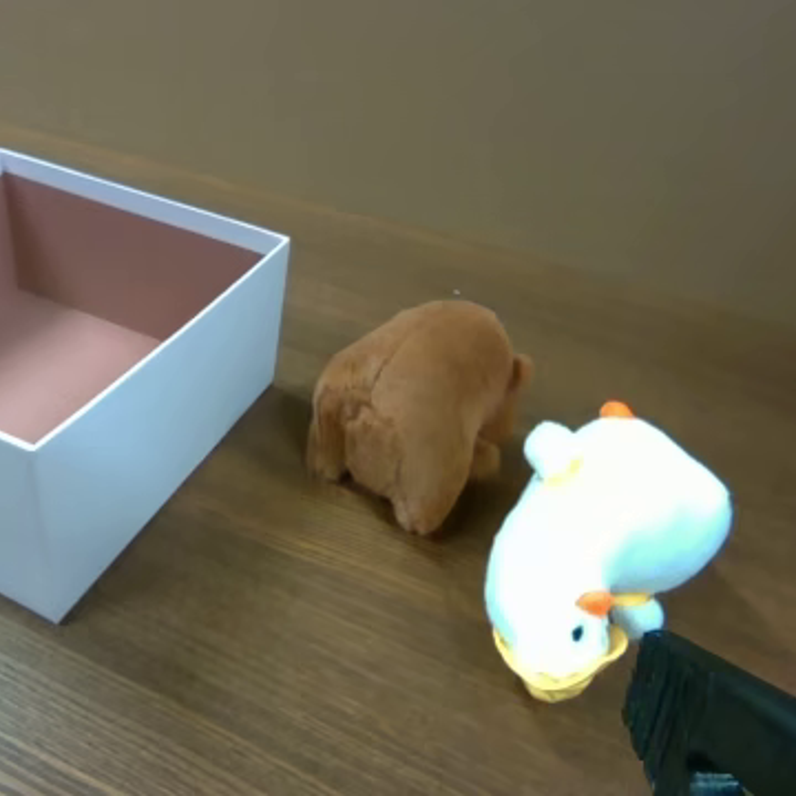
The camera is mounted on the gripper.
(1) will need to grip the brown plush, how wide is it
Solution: approximately 3.6 inches
